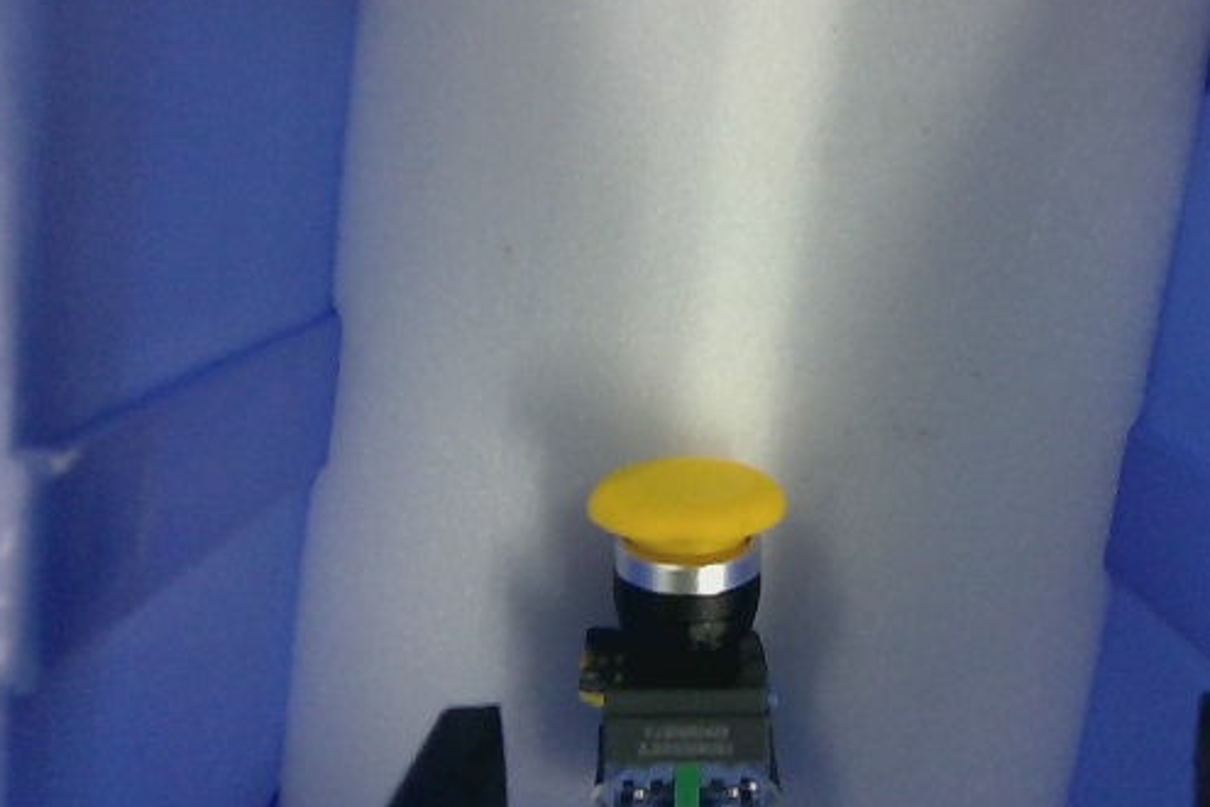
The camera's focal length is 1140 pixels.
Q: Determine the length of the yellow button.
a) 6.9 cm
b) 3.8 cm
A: b
